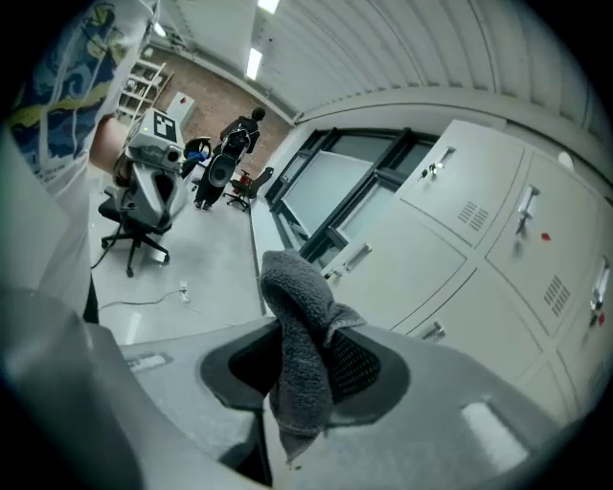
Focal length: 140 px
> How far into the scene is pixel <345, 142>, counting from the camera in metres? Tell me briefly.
Maybe 2.37 metres.
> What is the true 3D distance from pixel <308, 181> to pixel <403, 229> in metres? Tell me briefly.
Straight line: 2.50 metres.
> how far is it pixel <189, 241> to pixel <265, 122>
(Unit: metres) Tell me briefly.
About 4.14 metres.
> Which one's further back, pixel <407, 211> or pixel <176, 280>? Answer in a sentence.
Pixel <176, 280> is further away.
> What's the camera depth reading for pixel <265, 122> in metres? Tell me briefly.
3.44 metres from the camera.
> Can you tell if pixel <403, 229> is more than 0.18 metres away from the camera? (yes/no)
Yes.
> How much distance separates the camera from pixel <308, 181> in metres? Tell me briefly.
Approximately 2.58 metres.
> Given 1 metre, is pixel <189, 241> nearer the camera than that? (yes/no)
No.
